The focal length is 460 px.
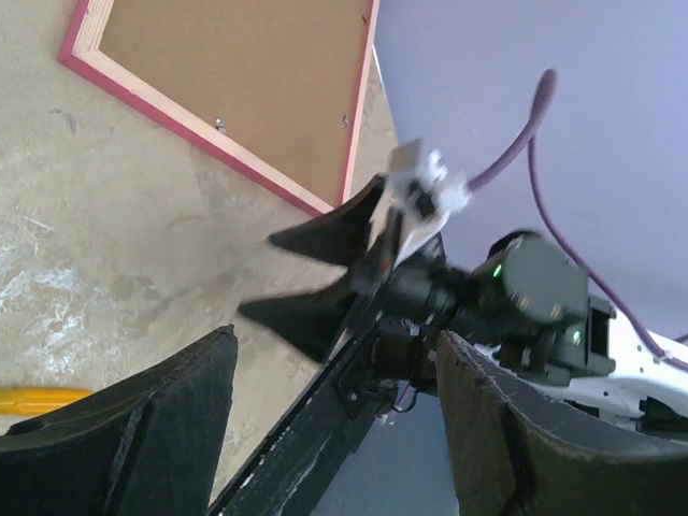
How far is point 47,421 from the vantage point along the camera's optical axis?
7.7cm

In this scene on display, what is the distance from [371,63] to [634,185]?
0.42 meters

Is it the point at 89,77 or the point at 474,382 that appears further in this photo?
the point at 89,77

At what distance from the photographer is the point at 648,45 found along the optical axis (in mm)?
571

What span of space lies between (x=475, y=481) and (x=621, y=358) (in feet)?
1.14

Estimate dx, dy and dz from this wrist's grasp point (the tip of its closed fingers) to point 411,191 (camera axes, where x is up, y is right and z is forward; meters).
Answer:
(0.067, 0.044, 0.140)

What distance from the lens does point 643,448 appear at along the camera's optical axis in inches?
2.12

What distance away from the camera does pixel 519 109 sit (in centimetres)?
68.4

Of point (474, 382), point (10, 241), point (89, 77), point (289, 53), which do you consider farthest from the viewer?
point (289, 53)

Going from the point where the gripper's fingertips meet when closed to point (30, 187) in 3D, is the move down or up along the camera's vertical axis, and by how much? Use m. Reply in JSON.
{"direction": "up", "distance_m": 0.071}

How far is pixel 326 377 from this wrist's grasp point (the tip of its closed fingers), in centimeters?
42.9

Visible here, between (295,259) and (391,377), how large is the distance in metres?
0.23

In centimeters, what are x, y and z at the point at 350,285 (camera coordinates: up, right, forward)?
(-1.8, 0.5, 29.8)

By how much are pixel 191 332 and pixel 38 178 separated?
0.17m

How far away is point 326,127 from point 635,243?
1.668ft

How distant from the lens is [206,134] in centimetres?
40.1

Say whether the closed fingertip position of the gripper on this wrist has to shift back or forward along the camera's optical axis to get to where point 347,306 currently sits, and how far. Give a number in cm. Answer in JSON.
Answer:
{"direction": "forward", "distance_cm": 15.9}

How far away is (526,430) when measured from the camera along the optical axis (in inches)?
2.79

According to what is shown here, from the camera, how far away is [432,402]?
32.09 inches

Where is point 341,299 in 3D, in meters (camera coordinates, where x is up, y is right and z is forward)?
(-0.027, -0.002, 0.302)

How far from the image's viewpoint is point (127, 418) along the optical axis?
0.08 metres

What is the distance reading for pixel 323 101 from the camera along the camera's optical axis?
21.84 inches

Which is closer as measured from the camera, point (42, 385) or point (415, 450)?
point (42, 385)

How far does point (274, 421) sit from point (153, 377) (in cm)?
41.2

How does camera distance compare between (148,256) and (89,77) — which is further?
(148,256)

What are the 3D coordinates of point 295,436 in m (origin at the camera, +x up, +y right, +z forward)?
(-0.198, -0.054, 0.510)

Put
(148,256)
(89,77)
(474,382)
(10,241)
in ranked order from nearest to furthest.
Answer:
(474,382) → (10,241) → (89,77) → (148,256)
